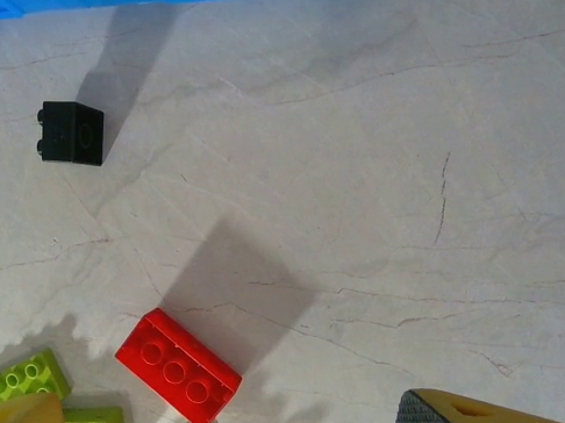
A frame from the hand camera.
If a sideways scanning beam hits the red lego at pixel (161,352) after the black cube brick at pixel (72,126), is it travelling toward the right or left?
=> right
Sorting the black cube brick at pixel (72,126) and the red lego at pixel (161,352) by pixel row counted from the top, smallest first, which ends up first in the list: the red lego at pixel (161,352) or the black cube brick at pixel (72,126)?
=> the black cube brick
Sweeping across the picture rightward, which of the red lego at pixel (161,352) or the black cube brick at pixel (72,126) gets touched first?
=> the black cube brick
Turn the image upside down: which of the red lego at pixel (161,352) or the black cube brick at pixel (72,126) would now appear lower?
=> the black cube brick
